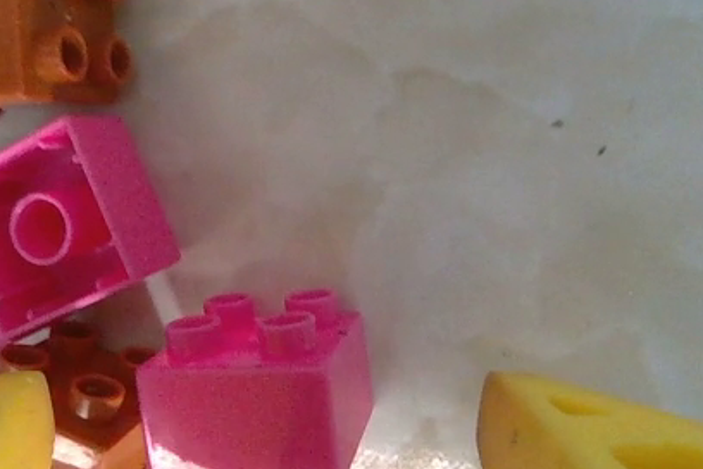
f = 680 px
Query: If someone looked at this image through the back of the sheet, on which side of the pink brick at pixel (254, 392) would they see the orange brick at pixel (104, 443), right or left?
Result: right
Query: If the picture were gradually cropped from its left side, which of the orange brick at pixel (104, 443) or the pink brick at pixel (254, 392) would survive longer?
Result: the pink brick
